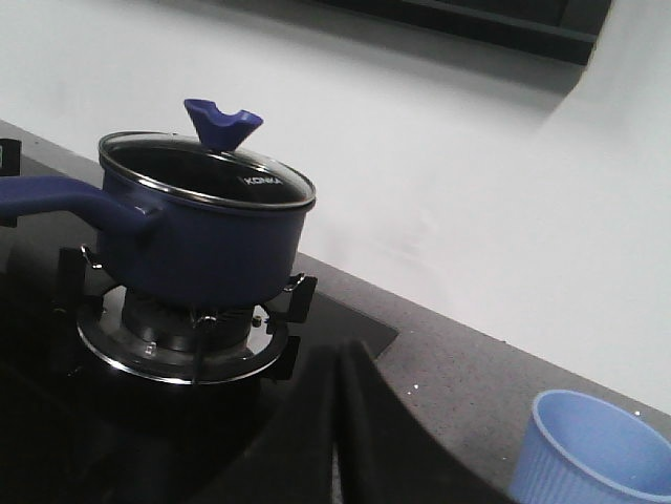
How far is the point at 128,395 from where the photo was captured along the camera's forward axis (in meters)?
0.36

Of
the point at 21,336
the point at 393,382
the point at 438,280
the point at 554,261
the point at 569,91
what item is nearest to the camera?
the point at 21,336

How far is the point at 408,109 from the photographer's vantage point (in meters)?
0.60

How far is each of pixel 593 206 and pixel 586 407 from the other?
0.29 meters

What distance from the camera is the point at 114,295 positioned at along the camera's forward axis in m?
0.45

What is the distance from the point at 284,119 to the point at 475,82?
0.813 feet

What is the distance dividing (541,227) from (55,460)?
495 millimetres

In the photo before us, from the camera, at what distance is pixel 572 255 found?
566 mm

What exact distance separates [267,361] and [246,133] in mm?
188

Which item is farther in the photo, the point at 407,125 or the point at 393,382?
the point at 407,125

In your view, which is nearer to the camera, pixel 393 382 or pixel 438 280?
pixel 393 382

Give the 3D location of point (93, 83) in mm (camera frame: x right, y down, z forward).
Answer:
(-386, -247, 813)

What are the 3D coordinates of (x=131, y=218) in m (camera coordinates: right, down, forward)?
(-0.130, -0.014, 0.323)

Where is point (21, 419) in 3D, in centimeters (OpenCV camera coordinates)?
(-19.7, 11.0, 32.0)

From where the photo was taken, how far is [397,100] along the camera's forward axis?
0.61 metres

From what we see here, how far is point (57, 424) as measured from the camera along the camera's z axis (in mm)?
324

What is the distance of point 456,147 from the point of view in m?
0.59

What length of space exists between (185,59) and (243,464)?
749 millimetres

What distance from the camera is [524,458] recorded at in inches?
11.58

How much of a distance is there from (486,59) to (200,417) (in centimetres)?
45.2

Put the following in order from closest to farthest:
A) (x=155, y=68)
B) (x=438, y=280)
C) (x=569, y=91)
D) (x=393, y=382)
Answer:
(x=393, y=382) → (x=569, y=91) → (x=438, y=280) → (x=155, y=68)

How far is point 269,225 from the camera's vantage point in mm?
370

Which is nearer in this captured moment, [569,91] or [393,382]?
[393,382]
